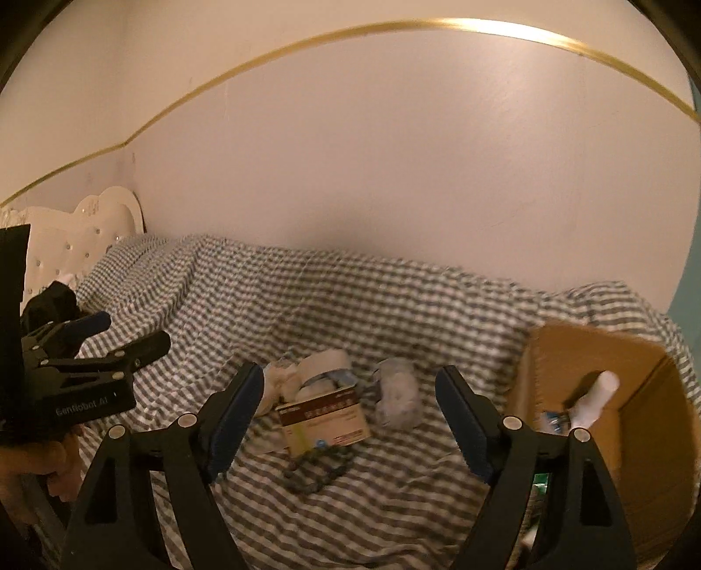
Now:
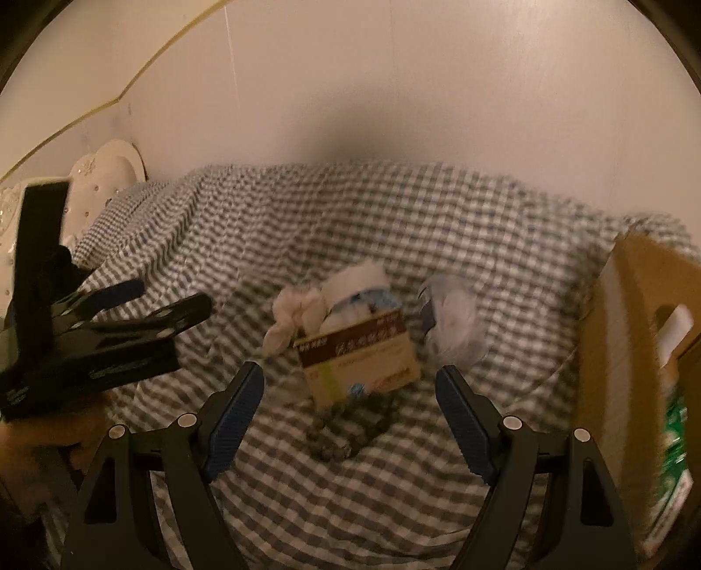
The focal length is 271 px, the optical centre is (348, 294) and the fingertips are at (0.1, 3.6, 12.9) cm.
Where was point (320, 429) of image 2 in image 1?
[293, 470]
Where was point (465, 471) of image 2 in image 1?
[403, 503]
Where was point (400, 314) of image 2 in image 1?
[355, 389]
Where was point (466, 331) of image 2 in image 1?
[409, 402]
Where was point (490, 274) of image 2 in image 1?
[434, 354]
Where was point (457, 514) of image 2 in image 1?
[394, 535]
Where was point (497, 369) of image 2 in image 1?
[434, 431]
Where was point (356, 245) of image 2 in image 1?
[328, 329]
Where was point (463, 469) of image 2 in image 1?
[400, 503]
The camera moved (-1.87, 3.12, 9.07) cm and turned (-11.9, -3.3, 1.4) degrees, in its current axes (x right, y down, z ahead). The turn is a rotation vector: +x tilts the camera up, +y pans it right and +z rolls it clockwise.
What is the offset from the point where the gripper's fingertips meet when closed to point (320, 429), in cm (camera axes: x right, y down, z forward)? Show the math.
Match in image 1: (293, 470)
Lens distortion: too large to triangulate
Depth ≈ 22.4 cm
Right of the camera ≈ -2.6 cm
Down from the camera ≈ 12.4 cm
Offset = (right, down, depth) − fingertips = (-2.6, 12.4, 22.4) − (0.1, 3.6, 12.9) = (-2.7, 8.8, 9.5) cm
Between the fingers? no
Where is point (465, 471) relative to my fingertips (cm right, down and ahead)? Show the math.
Match in image 1: (403, 503)
Lens distortion: too large to triangulate
Depth ≈ 17.1 cm
Right of the camera ≈ 9.6 cm
Down from the camera ≈ 14.5 cm
Offset = (right, down, depth) − fingertips = (9.6, 14.5, 17.1) − (0.1, 3.6, 12.9) = (9.5, 10.9, 4.2) cm
Between the fingers? no
